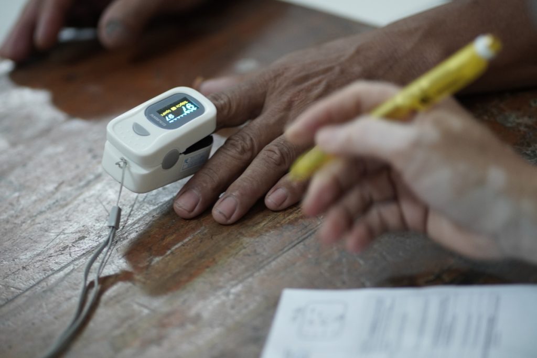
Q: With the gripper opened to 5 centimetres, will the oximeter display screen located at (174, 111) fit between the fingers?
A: Yes
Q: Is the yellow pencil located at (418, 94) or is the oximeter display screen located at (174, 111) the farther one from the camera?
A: The oximeter display screen
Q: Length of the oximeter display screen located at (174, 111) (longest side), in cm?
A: Around 3 centimetres
